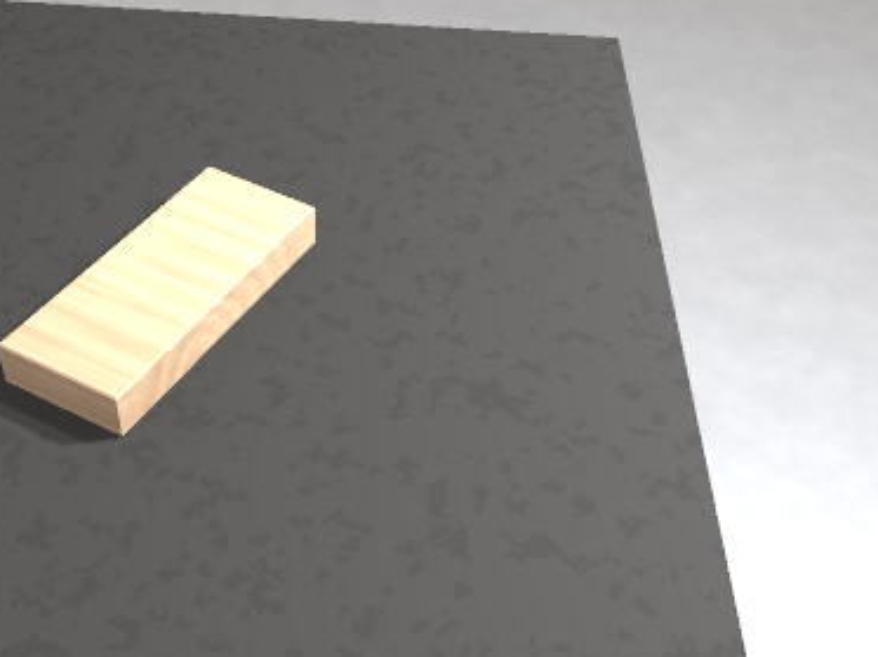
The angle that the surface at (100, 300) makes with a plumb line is 90 deg.
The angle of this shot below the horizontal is 42 deg.
